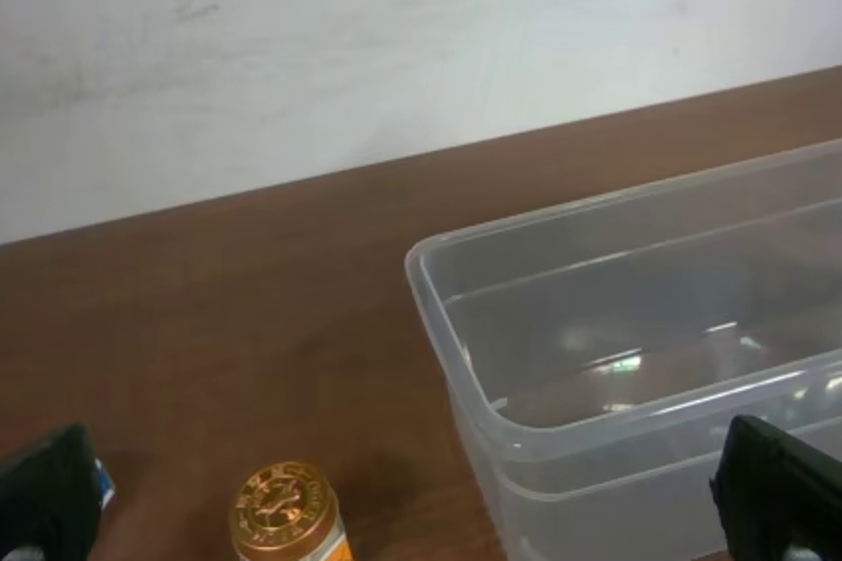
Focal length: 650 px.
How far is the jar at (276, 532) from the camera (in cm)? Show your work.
Real size ~ 3.9 cm
Endpoints: (234, 544), (339, 515)
Size in pixels = sqrt((339 - 234)**2 + (544 - 515)**2) = 109 px
Distance = focal length * real size / size in pixels = 650 * 3.9 / 109 = 23.3 cm
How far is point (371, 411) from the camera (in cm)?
34.7
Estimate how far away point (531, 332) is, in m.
0.33
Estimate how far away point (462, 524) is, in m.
0.28
